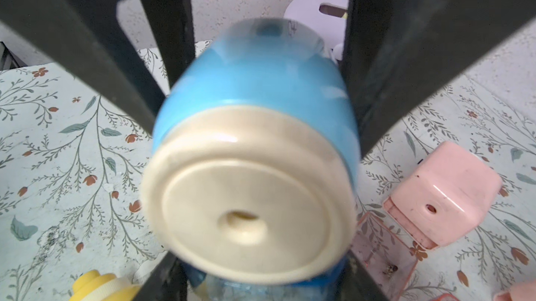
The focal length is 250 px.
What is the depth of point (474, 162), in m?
0.215
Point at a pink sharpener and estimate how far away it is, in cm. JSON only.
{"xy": [437, 204], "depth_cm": 19.8}
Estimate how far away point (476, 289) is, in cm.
22.4
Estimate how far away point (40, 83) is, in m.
0.328
